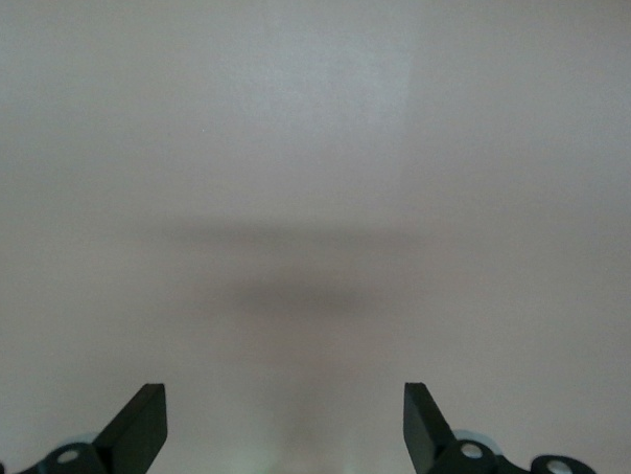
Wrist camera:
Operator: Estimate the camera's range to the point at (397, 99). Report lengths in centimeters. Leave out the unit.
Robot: 54.0
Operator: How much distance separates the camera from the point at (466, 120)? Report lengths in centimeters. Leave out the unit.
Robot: 54.8
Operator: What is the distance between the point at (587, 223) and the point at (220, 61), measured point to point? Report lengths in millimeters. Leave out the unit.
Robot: 559
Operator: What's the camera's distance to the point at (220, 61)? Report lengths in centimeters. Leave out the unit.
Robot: 52.6
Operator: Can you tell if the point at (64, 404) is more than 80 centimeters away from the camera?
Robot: no
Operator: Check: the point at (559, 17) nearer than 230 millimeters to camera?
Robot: no
